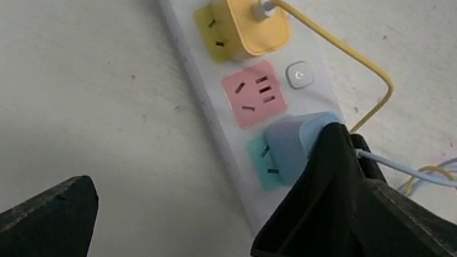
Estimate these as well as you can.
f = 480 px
<question>hmm, the free pink socket @ column 254, row 94... left of my hand or right?
A: right
B: left</question>
<answer>A</answer>
<question>Along the approach axis only, how far from the fingertips to the free pink socket @ column 254, row 94?
A: 24 cm
B: 14 cm</question>
<answer>B</answer>
<question>The yellow plug @ column 252, row 36 - right of the hand or not?
A: Yes
B: No</question>
<answer>A</answer>
<question>How far in the gripper's pointing direction does the yellow plug @ column 252, row 36 lie beyond the fingertips?
A: 24 cm
B: 79 cm
C: 44 cm
D: 14 cm</question>
<answer>D</answer>
